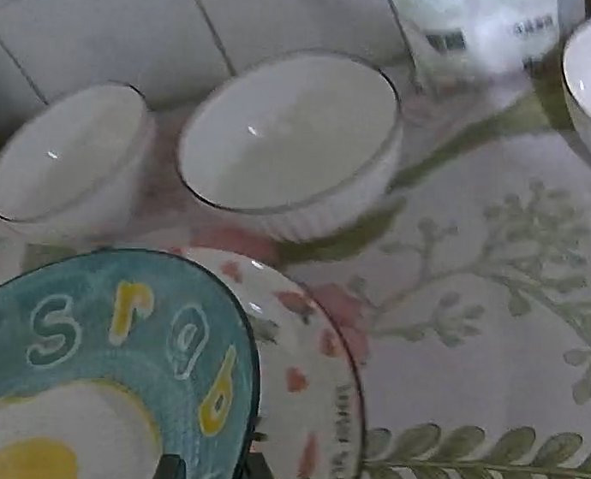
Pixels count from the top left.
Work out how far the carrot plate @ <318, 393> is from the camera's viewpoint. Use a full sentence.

In this image, the depth of the carrot plate @ <318, 393> is roughly 246 mm.

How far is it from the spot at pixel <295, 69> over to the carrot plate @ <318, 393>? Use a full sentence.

The real-world distance between the spot at pixel <295, 69> and the carrot plate @ <318, 393> is approximately 186 mm.

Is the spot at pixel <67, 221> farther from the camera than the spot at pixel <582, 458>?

Yes.

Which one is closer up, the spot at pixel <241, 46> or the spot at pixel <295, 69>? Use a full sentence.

Of the spot at pixel <295, 69> and the spot at pixel <241, 46>, the one nearer the lens is the spot at pixel <295, 69>.

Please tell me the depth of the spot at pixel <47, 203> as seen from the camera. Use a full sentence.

By my estimate, the spot at pixel <47, 203> is 379 mm from the camera.

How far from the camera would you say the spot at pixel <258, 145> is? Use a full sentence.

The depth of the spot at pixel <258, 145> is 355 mm.

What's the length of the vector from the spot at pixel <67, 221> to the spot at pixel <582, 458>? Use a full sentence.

A straight line from the spot at pixel <67, 221> to the spot at pixel <582, 458> would be 283 mm long.

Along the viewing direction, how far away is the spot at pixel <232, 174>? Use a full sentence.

In this image, the depth of the spot at pixel <232, 174> is roughly 344 mm.

